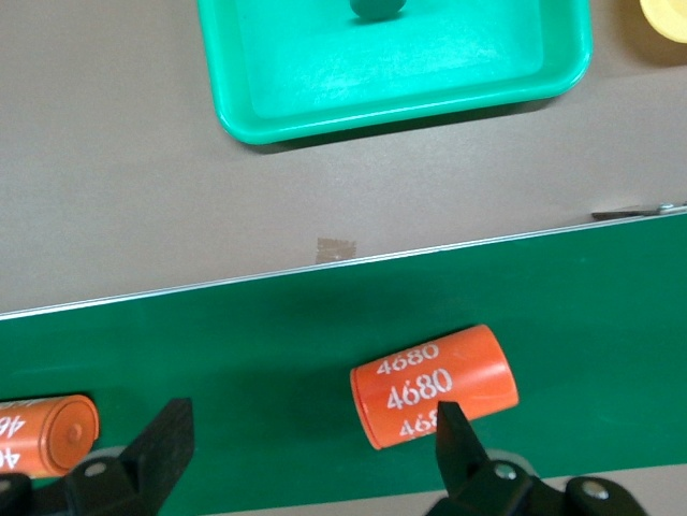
Question: Q: lateral offset of the orange cylinder at <435, 386> from the end effector's fingertips. A rough figure will do.
Answer: Right: 59 millimetres

Question: How far must I push the gripper forward so the fingertips line up with the orange cylinder at <435, 386>? A rough figure will do.
Answer: 55 millimetres

